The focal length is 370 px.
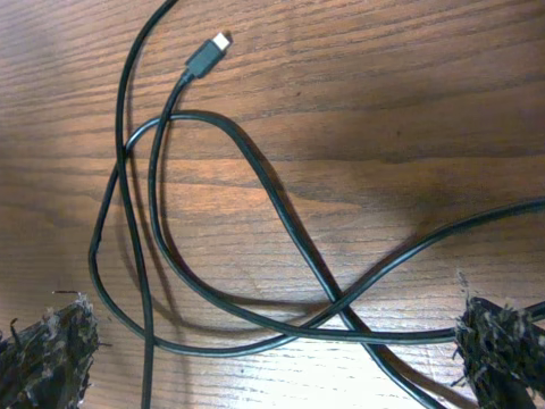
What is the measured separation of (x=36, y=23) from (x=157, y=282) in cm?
22.1

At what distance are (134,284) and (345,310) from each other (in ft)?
0.410

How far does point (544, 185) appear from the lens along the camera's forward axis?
0.487 ft

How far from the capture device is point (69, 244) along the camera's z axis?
9.41 inches

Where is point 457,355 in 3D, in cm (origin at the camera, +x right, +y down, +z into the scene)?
(7.7, 6.3, 15.4)

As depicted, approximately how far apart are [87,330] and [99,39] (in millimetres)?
223

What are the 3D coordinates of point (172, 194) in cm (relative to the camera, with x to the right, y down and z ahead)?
(-5.8, -0.6, 21.3)

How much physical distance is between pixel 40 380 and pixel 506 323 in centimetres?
9.8

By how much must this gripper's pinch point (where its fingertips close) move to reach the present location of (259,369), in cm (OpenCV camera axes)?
(-0.5, 4.9, 9.0)

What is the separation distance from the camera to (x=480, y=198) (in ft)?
0.513

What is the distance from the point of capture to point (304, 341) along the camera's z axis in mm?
178

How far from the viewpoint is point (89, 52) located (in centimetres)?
24.9

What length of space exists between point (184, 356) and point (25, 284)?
0.135 meters

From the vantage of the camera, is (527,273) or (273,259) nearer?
(527,273)

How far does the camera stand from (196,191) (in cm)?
20.7

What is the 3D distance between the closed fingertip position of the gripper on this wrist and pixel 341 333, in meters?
0.076

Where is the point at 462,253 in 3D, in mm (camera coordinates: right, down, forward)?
(81, 21, 157)

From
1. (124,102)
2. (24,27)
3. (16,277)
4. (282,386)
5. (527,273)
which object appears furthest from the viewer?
(24,27)

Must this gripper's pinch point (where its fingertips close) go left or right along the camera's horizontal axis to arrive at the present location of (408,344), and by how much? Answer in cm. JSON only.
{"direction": "right", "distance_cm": 6.1}

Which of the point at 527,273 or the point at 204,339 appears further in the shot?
the point at 204,339

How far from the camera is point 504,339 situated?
7.7 centimetres

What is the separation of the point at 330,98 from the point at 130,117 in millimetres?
127

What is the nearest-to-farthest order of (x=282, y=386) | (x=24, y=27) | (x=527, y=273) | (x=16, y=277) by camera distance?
1. (x=527, y=273)
2. (x=282, y=386)
3. (x=16, y=277)
4. (x=24, y=27)

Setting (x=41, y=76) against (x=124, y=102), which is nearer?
(x=124, y=102)

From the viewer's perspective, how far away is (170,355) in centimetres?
20.4

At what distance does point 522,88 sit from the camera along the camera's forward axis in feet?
0.506

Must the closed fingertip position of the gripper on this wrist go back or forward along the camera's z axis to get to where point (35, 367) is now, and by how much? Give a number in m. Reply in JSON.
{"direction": "back", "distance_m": 0.023}
